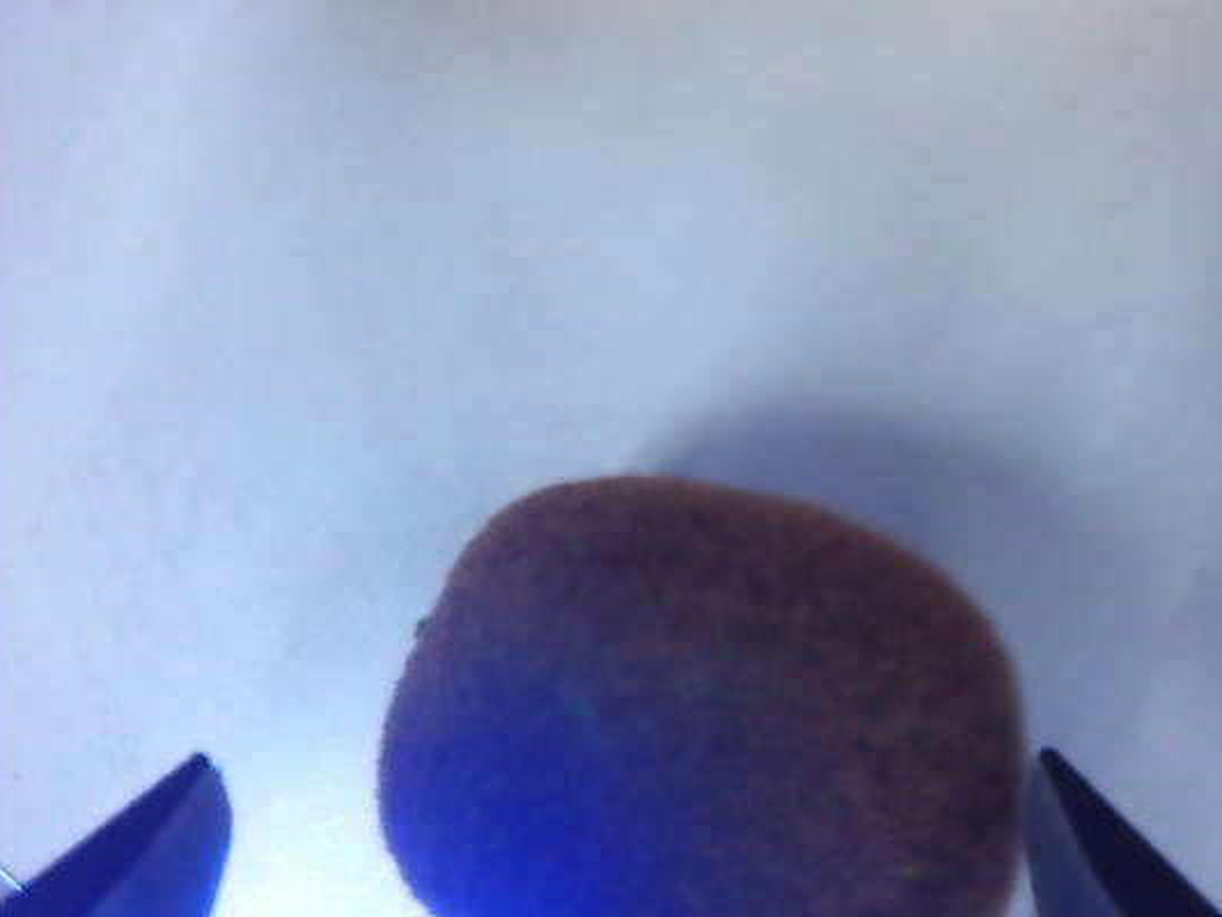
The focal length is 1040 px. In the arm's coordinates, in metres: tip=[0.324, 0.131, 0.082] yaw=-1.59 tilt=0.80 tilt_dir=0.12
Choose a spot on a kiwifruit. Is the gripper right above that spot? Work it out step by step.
Kiwifruit: at (698, 700)
Where the gripper would land: (636, 763)
Offset right in the picture ≈ 0.006 m
Offset up in the picture ≈ 0.006 m
Picture right, in the arm's axes = (cos(yaw), sin(yaw)) = (cos(-1.59), sin(-1.59)) = (-0.019, -1.000)
Picture up, in the arm's axes = (-sin(yaw), cos(yaw)) = (1.000, -0.019)
Move = offset right × picture right + offset up × picture up = 0.006 × (-0.019, -1.000) + 0.006 × (1.000, -0.019) = (0.006, -0.006) m
New position = tip + move = (0.324, 0.131) + (0.006, -0.006) = (0.330, 0.125) m
Distance to move = √(0.006² + (-0.006)²) = 0.008 m
Lined up (within 0.02 m)? 0.008 < 0.02, so yes
